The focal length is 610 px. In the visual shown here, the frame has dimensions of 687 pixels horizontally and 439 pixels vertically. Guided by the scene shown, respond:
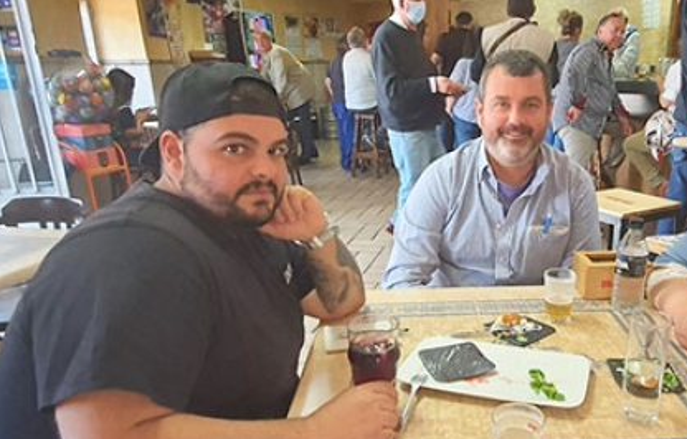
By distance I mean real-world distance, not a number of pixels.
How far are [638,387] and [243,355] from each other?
71 centimetres

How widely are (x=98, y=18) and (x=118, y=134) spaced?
2.93 metres

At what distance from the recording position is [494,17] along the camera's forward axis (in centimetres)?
798

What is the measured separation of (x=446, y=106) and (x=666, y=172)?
1.84 m

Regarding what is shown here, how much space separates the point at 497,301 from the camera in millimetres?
1469

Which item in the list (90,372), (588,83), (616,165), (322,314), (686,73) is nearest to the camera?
(90,372)

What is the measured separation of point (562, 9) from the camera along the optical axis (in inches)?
271

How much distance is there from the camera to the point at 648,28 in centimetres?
589

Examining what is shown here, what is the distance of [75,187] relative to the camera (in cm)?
512

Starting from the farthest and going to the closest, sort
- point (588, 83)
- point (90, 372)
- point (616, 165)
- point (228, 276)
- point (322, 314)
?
point (616, 165)
point (588, 83)
point (322, 314)
point (228, 276)
point (90, 372)

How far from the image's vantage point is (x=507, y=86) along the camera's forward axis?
1856 millimetres

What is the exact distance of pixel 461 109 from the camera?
4.92 m

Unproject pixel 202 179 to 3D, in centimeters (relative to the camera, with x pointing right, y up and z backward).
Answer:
(-25, 6, -123)

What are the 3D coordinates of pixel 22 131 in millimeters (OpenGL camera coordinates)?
(-2194, 563, -4950)

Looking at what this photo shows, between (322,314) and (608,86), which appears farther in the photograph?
(608,86)

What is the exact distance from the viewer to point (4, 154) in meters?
4.96

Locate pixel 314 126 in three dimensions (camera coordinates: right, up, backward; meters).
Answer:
(-0.31, 1.24, -9.09)

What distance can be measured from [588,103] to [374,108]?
3.19 m

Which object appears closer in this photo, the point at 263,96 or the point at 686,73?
the point at 263,96

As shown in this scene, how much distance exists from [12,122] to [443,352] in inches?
180

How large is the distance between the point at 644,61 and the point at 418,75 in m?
3.10

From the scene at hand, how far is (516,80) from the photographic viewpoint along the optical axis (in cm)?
185

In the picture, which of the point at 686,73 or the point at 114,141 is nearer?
the point at 686,73
